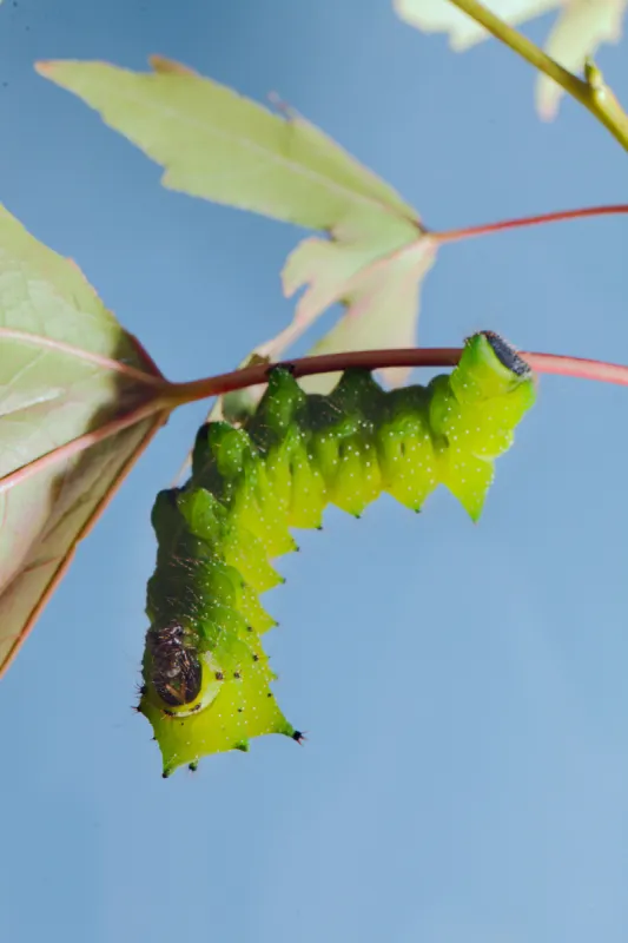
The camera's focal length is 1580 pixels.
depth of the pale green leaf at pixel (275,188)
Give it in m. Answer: Approximately 0.18 m.
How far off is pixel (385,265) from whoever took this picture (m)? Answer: Somewhere near 0.19 m.
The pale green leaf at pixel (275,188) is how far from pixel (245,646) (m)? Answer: Close to 0.05 m.
